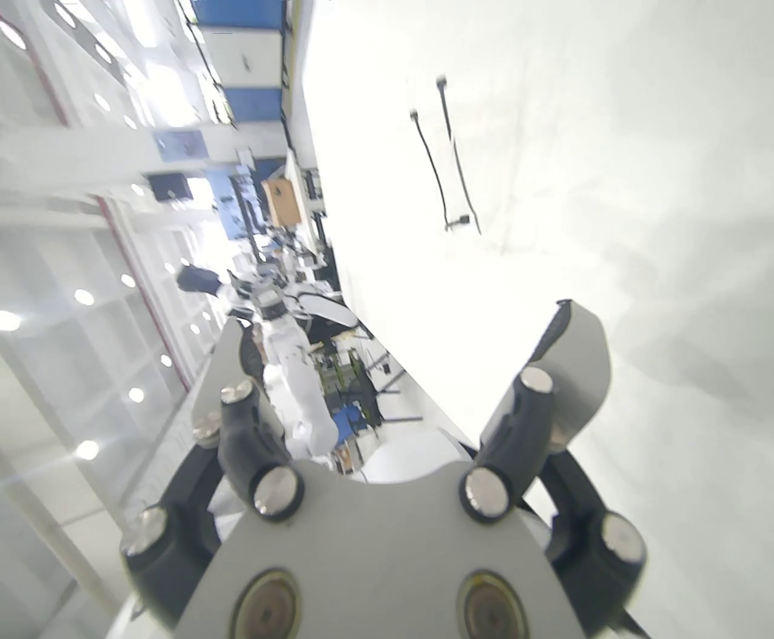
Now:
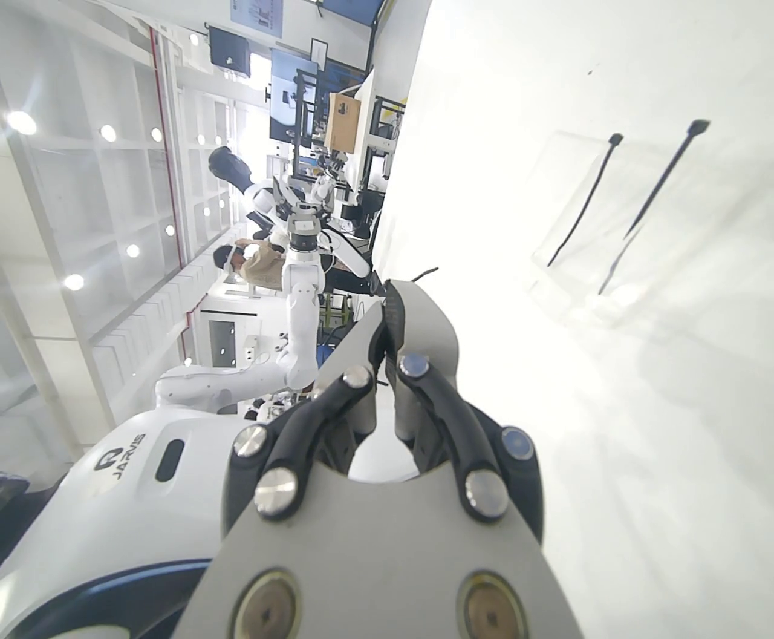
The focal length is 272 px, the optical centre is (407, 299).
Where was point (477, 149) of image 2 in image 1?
[370, 168]
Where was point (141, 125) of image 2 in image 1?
[112, 279]
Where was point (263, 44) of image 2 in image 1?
[196, 169]
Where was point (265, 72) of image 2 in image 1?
[206, 190]
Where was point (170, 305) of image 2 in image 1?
[188, 433]
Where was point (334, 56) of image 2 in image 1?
[260, 154]
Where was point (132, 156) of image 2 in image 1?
[111, 308]
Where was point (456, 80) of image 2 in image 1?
[338, 126]
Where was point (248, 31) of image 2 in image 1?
[179, 164]
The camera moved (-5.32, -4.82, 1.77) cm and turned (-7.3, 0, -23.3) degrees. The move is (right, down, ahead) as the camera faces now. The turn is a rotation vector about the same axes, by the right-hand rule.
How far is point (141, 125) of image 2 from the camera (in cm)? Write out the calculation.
In image 1: (112, 279)
Lens distortion: small
Corrected for the turn = (112, 279) rotated by (7.3, 0, 23.3) degrees = (139, 123)
Disparity in x = 139 - 141 = -2 px, too small to triangulate
Estimated depth: about 352.1 cm
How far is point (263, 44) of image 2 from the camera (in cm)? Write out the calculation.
In image 1: (196, 169)
Lens distortion: small
Corrected for the turn = (196, 169) rotated by (7.3, 0, 23.3) degrees = (259, 41)
Disparity in x = 259 - 263 = -4 px, too small to triangulate
Estimated depth: about 365.7 cm
